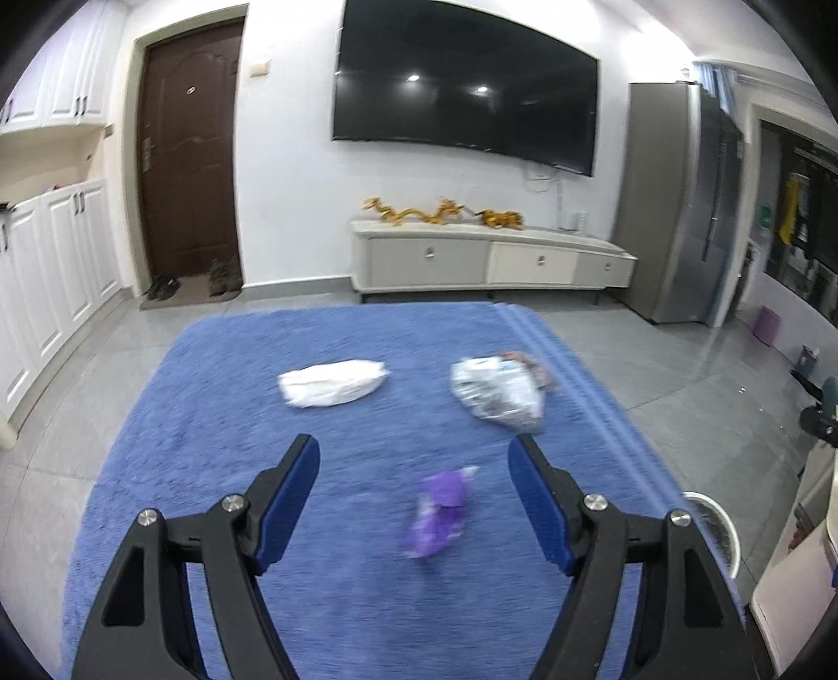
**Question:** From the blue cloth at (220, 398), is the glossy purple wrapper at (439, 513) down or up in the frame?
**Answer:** Down

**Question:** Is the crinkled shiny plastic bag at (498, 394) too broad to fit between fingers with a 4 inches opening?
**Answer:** No

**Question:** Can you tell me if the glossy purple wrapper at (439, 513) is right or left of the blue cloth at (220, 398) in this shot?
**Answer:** Right

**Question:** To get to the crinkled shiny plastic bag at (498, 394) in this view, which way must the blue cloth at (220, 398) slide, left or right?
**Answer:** Right

